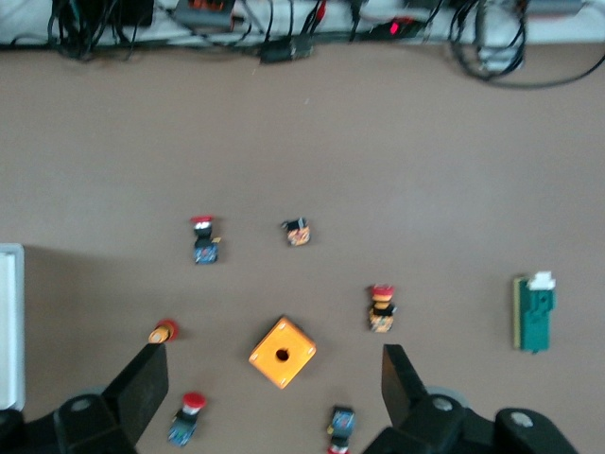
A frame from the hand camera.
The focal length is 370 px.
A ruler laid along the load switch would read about thirteen centimetres.
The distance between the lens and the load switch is sixty centimetres.
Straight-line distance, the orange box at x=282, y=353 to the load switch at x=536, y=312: forty-two centimetres.
